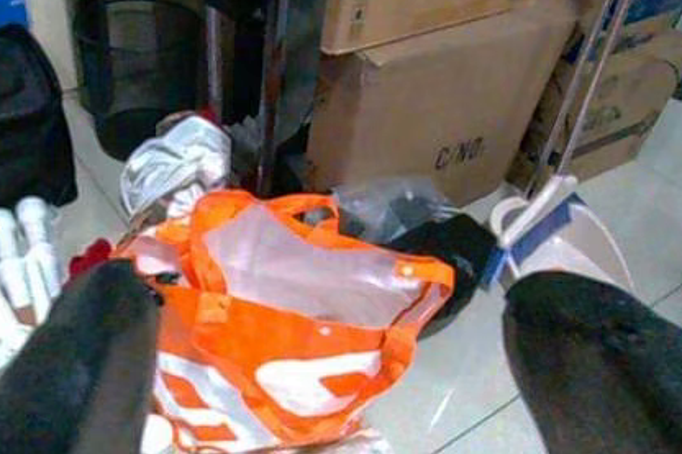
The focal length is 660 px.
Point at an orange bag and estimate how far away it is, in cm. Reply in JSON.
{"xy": [292, 318], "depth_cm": 69.6}
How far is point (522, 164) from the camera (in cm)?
130.2
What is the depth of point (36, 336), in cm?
7.5
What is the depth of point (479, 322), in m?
1.081
